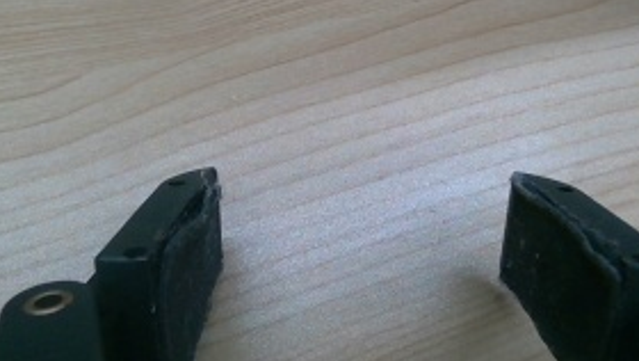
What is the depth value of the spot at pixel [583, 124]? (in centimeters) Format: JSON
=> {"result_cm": 13}
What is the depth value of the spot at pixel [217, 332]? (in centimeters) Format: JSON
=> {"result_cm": 10}
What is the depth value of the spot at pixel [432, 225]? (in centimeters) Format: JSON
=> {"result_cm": 12}
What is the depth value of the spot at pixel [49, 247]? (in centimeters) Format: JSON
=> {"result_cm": 11}
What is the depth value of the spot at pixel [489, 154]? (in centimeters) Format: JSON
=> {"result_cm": 13}
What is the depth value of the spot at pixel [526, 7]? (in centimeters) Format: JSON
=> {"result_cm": 16}
